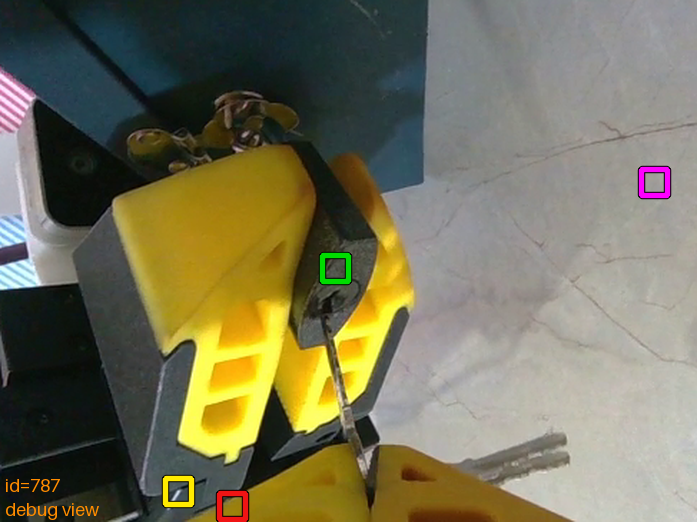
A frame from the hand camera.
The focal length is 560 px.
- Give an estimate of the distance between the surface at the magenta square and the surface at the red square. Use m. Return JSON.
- {"value_m": 0.106}
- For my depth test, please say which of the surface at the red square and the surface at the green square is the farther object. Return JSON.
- {"value": "surface at the green square"}
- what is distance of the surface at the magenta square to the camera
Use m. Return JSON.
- {"value_m": 0.120}
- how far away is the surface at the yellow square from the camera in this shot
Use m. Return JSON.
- {"value_m": 0.126}
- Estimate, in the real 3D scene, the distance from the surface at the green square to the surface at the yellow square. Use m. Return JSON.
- {"value_m": 0.066}
